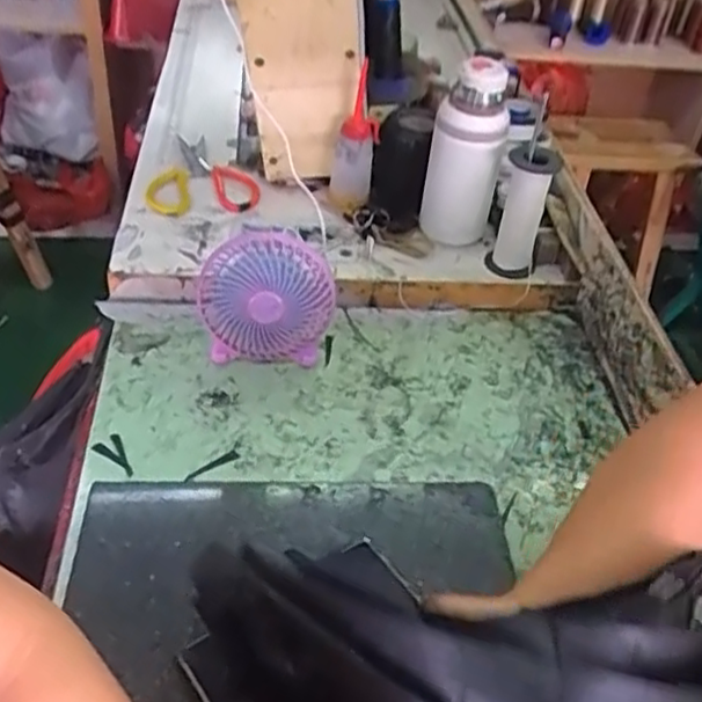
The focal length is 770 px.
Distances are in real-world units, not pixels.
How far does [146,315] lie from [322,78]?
34.6 centimetres

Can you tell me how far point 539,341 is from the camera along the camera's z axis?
86.7cm

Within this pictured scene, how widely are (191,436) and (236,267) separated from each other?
16.8 centimetres

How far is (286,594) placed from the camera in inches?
15.06

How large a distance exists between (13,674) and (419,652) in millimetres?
177

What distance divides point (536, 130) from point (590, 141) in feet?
3.042

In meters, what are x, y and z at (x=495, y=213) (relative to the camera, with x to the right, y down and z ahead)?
(0.181, -0.172, 0.964)

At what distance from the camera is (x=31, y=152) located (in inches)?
78.66

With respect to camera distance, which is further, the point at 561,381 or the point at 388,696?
the point at 561,381

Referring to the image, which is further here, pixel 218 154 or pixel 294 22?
pixel 218 154

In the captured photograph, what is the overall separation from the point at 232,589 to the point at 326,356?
0.425m

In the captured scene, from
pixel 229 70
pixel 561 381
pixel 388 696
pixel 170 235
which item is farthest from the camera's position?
pixel 229 70

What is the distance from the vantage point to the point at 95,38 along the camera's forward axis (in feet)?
5.857

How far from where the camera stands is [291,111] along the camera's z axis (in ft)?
3.010

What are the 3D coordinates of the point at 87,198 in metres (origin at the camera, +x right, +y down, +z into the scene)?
(-0.684, -0.396, 2.008)

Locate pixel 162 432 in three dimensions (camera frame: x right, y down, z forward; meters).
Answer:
(-0.176, 0.076, 0.725)

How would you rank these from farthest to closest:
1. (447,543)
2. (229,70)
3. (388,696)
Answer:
(229,70) → (447,543) → (388,696)

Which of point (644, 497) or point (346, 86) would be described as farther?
point (346, 86)

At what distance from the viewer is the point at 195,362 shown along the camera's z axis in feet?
2.614

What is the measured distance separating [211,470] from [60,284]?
148.3 cm

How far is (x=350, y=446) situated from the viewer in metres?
0.729

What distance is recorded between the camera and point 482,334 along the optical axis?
0.873 metres

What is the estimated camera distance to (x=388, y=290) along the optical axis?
87.6 cm
